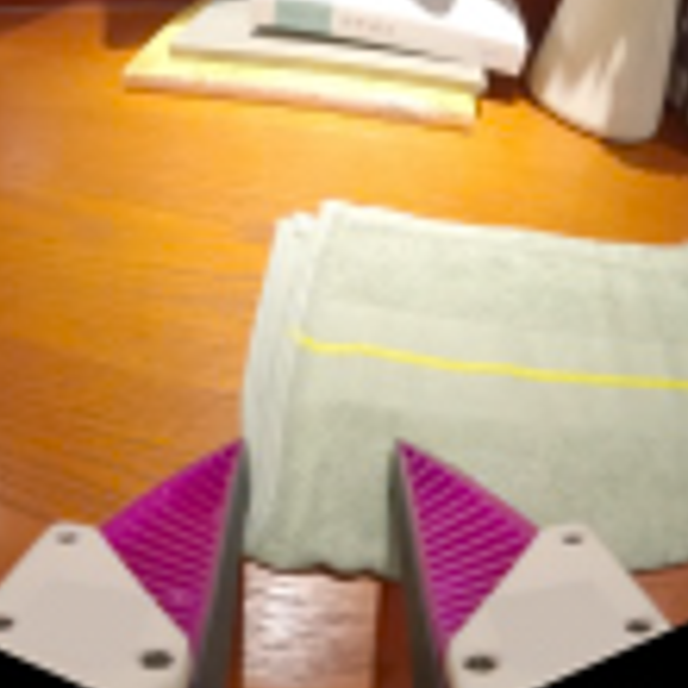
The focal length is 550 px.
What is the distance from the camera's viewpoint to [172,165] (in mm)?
323

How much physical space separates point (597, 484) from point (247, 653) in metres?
0.15

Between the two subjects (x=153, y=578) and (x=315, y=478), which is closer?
(x=153, y=578)

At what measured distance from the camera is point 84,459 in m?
0.20

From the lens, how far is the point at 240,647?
0.17 m

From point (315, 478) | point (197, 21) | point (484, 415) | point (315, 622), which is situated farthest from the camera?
point (197, 21)

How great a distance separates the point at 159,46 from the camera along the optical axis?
0.39m

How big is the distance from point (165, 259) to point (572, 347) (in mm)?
212

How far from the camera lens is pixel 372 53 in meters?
0.38

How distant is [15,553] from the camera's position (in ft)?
0.57

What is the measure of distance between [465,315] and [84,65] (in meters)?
0.40

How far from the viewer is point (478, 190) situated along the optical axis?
1.097ft

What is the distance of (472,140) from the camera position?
0.37 meters

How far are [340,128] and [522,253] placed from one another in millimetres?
160

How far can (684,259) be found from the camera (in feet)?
0.98

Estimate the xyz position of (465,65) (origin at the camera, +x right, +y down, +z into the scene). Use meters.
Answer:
(0.099, -0.212, 0.380)

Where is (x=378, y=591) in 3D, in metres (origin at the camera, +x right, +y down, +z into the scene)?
(0.013, 0.092, 0.187)

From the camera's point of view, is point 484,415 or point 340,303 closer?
point 484,415

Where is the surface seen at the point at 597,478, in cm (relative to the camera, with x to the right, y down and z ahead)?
(10.8, 6.2, 21.4)

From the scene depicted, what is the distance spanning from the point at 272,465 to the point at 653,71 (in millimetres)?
410

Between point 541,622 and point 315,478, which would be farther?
point 315,478

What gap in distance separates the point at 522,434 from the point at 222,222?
0.634 feet

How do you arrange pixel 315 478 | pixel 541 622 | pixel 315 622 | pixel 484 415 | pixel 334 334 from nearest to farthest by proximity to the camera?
pixel 541 622, pixel 315 622, pixel 315 478, pixel 484 415, pixel 334 334
